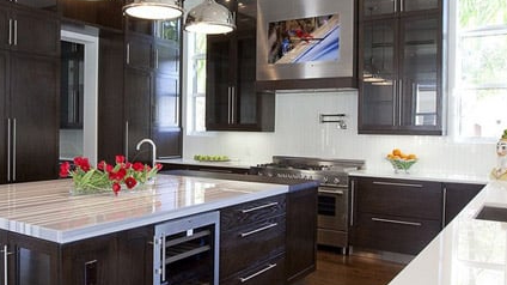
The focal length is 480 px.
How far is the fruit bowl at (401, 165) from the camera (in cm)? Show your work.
Endpoints: (389, 161), (417, 162)
True size ≈ 28.2 cm
Apparent size = √((417 − 389)² + (162 − 161)²) = 28 px
Distance from the camera = focal length × true size / apparent size = 480 × 28.2 / 28 = 483.4 cm
